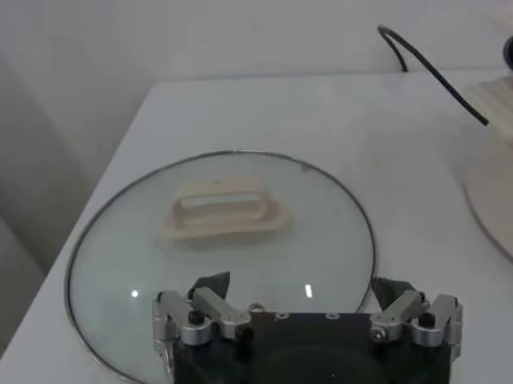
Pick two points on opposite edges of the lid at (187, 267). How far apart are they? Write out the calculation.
Real span: about 27.7 cm
Edge pixels: (69, 315), (355, 201)
Span in pixels = sqrt((355 - 69)^2 + (315 - 201)^2) = 308 px
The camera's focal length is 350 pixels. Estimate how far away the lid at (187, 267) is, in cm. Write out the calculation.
Distance = focal length * real span / span in pixels = 350 * 27.7 / 308 = 31.5 cm
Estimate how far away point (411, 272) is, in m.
0.306
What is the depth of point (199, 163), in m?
0.418
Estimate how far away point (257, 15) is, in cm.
54.5
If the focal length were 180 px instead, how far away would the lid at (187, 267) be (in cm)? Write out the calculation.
Distance = focal length * real span / span in pixels = 180 * 27.7 / 308 = 16.2 cm
